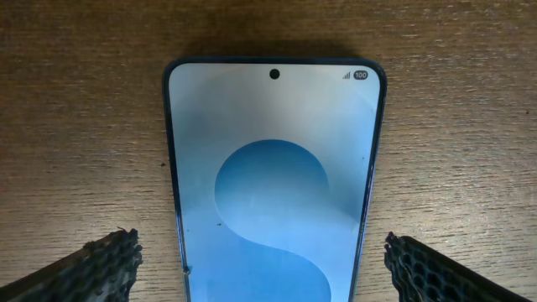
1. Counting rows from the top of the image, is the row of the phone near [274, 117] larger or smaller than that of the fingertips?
smaller
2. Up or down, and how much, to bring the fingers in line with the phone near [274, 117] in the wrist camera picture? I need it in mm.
up: 41 mm
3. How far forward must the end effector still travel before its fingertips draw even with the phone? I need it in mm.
~19 mm
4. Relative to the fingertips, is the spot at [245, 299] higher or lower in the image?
lower
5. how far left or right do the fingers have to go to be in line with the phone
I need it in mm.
right: 3 mm
